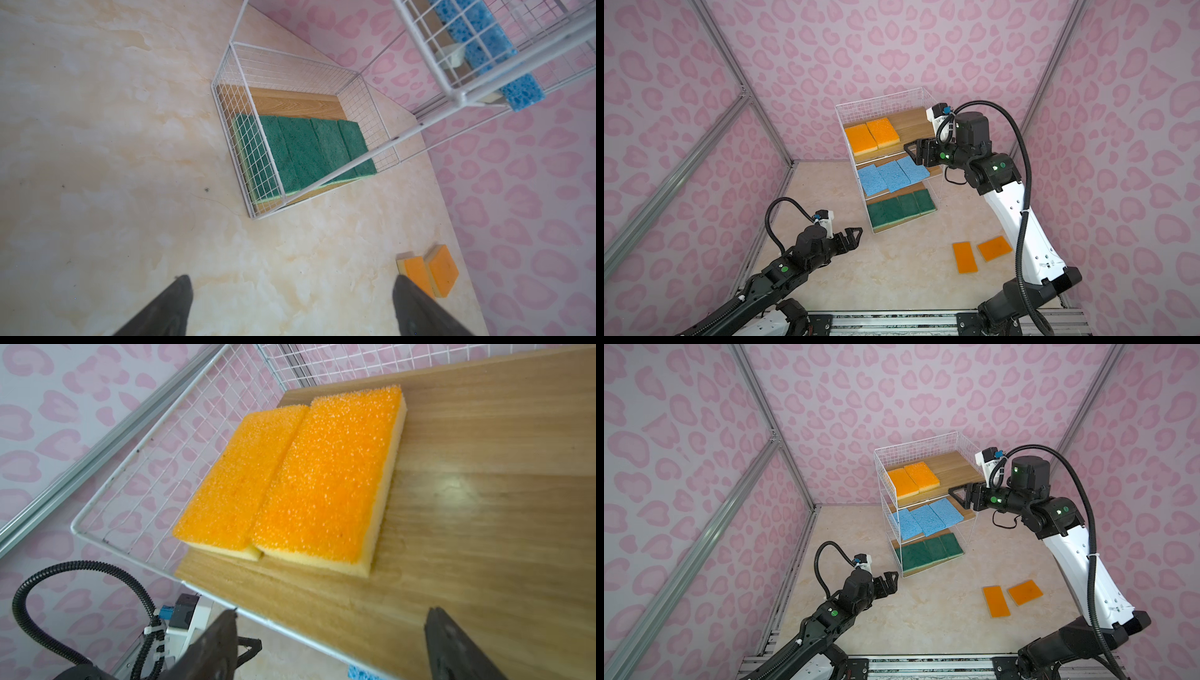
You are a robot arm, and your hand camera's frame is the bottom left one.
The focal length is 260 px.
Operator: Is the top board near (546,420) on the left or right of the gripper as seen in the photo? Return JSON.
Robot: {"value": "right"}
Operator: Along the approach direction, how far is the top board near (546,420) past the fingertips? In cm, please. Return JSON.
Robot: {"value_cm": 7.5}
